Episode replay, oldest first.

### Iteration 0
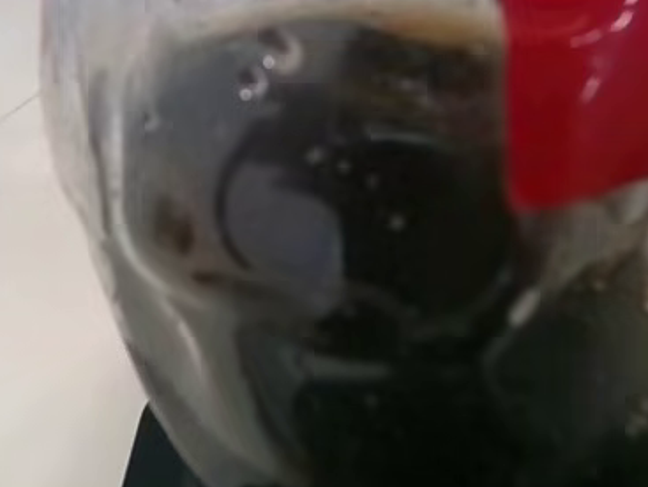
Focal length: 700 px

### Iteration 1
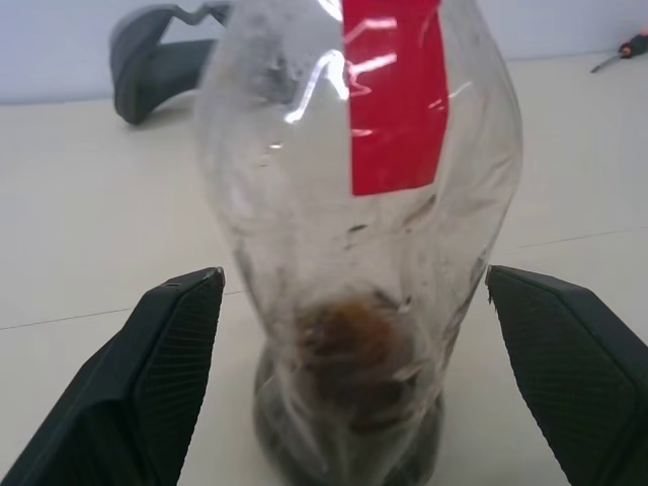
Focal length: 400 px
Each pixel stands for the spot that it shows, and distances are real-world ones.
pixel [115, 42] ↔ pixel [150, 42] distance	3.2 cm.
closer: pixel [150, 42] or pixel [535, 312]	Pixel [535, 312].
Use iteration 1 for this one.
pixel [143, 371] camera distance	6.1 cm.
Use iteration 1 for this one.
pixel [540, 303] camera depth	8.0 cm.
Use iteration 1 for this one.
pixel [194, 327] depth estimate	8.1 cm.
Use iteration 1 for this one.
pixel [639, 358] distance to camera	6.1 cm.
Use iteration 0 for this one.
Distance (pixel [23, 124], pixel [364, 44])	30.0 cm.
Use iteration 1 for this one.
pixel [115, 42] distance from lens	38.6 cm.
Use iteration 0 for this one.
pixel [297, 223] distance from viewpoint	11.9 cm.
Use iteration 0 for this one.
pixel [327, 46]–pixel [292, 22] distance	1.3 cm.
